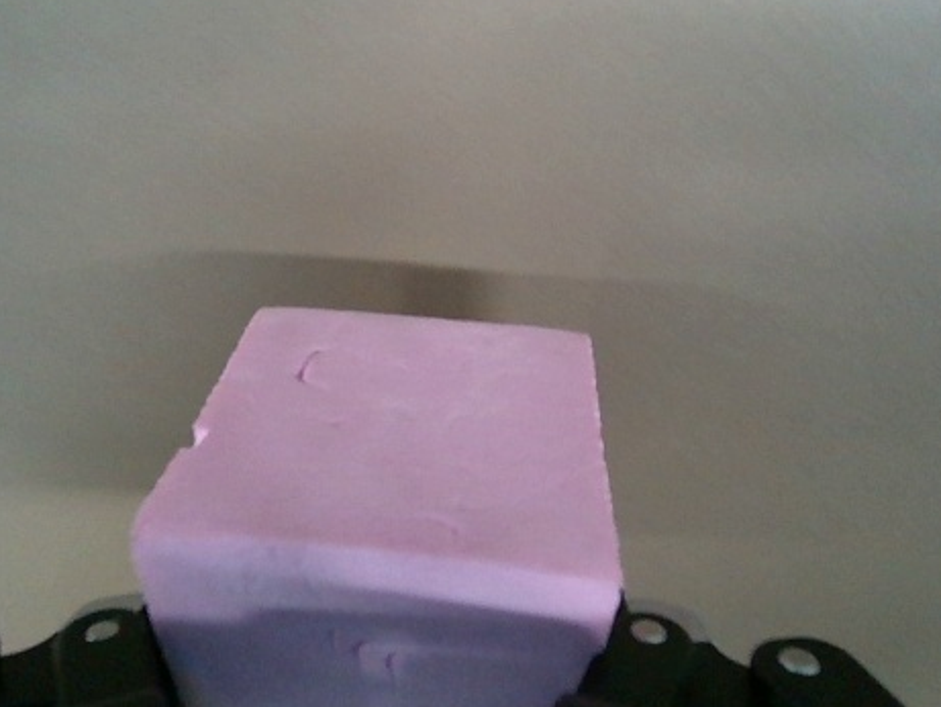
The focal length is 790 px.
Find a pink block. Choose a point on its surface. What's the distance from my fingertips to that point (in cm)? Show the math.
Where the fingertips would meet: pixel (405, 575), depth ≈ 16.4 cm
Pink block: pixel (378, 569), depth ≈ 10.2 cm
Forward = object depth - fingertip depth = 10.2 - 16.4 = -6.2 cm
Right of the fingertips ≈ 0.0 cm
Down from the fingertips ≈ -2.4 cm
Total distance = sqrt(forward^2 + right^2 + down^2) = sqrt((-6.2)^2 + 0.0^2 + (-2.4)^2) = 6.6 cm
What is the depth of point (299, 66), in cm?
17.4
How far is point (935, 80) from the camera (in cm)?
17.0
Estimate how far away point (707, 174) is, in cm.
18.0
